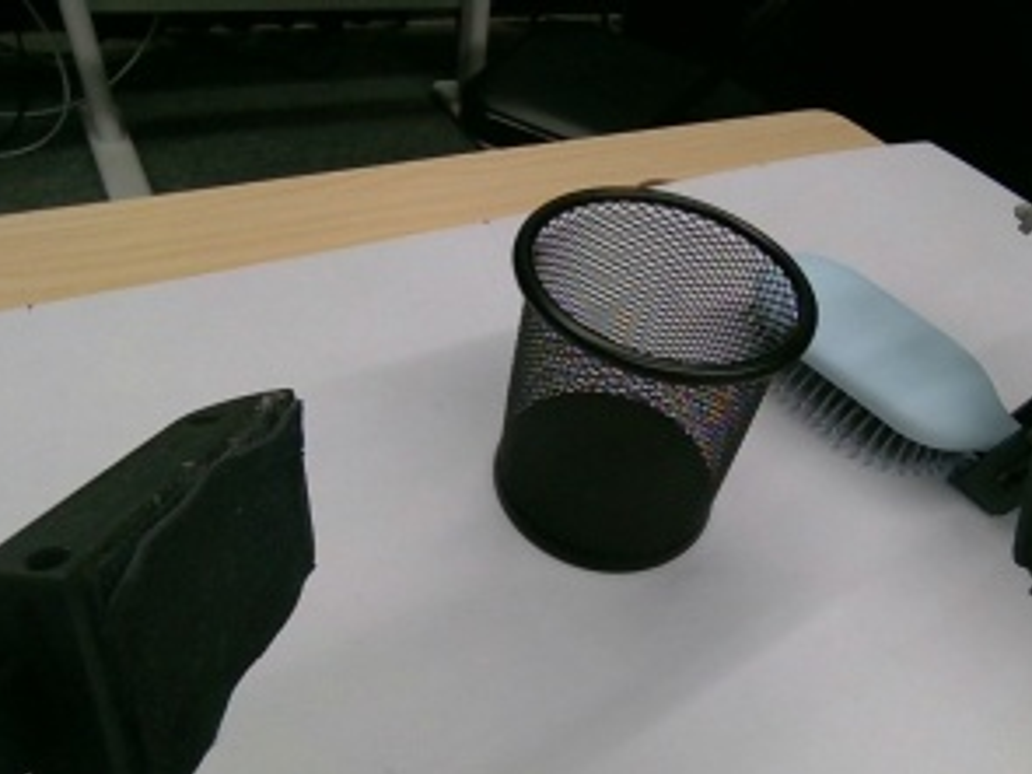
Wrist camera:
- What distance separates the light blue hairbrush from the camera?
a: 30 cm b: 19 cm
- a
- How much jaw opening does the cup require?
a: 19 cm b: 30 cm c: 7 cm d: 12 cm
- c
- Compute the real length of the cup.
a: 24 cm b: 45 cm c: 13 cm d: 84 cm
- c
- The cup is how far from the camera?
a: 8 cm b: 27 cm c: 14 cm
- b
